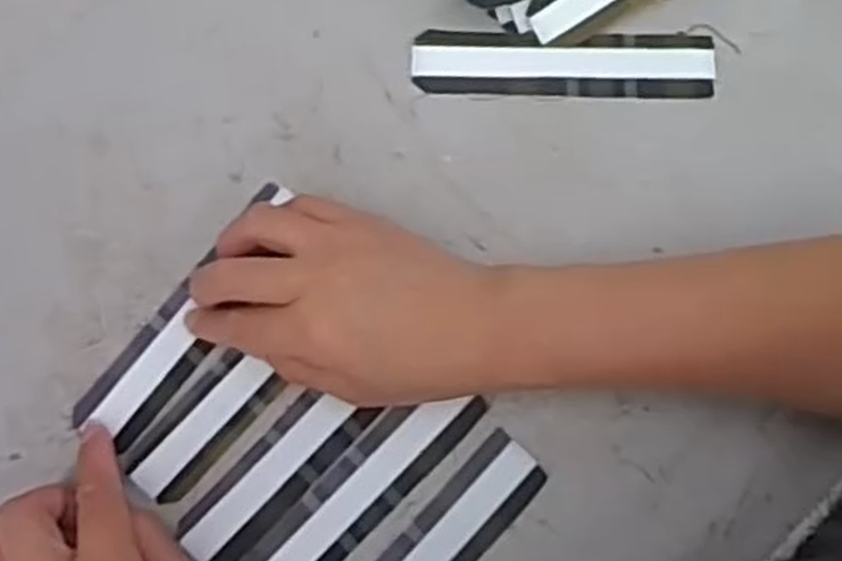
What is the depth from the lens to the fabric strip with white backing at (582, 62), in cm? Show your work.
Edge pixels: (409, 62), (716, 68)
Physical size parallel to the image plane ≈ 14.9 cm
Size in pixels = √((716 − 409)² + (68 − 62)²) = 307 px
Focal length ≈ 960 px
Distance = focal length × physical size / size in pixels = 960 × 14.9 / 307 = 46.6 cm
